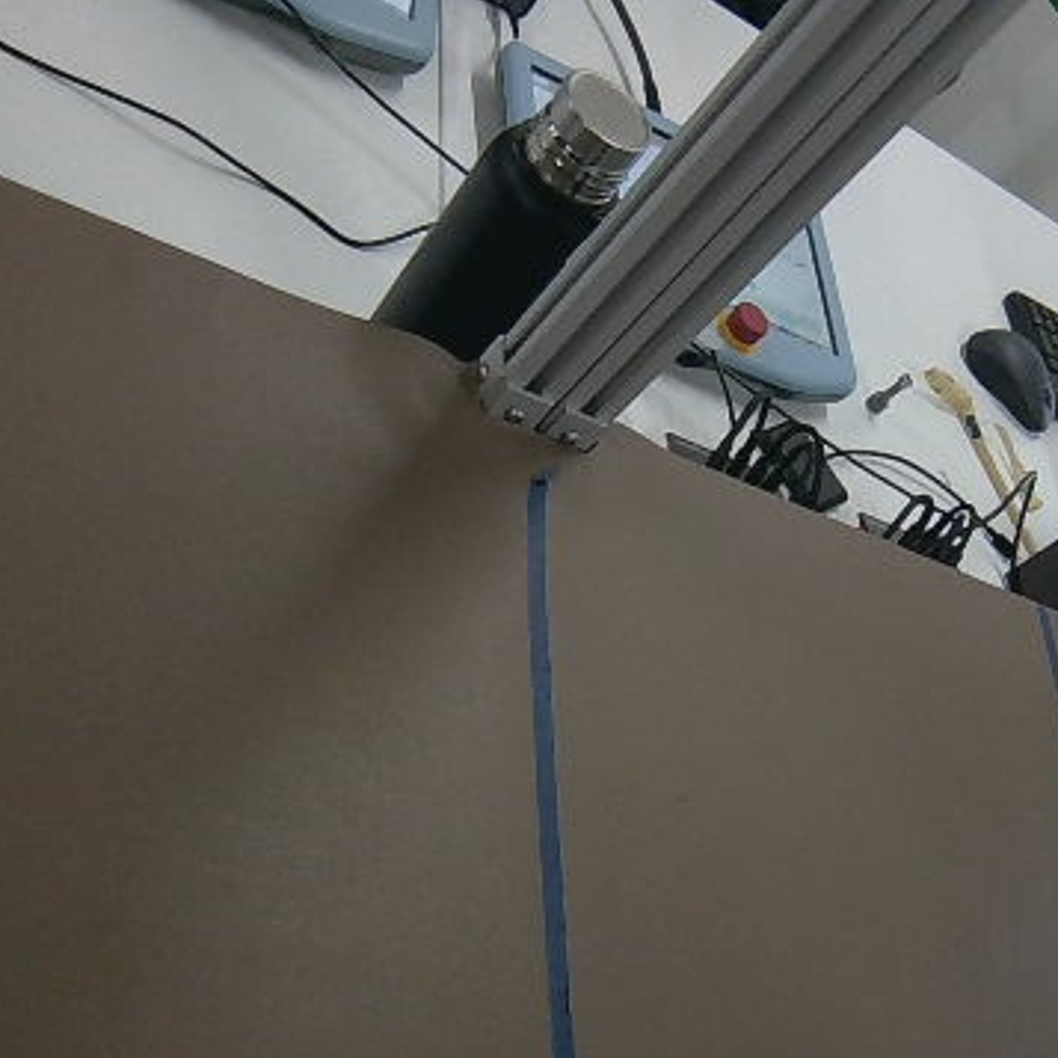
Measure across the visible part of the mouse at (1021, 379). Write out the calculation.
Actual size ~ 10.0 cm
Opposite edges: (976, 334), (1053, 412)
Size in pixels = sqrt((1053 - 976)**2 + (412 - 334)**2) = 110 px
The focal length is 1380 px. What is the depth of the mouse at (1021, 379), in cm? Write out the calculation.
Depth = focal length * actual size / size in pixels = 1380 * 10.0 / 110 = 125.5 cm
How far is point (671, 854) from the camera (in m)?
0.62
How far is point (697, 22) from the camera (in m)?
1.22
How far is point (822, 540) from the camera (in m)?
0.80
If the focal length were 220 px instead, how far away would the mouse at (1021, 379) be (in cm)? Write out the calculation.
Depth = focal length * actual size / size in pixels = 220 * 10.0 / 110 = 20.0 cm
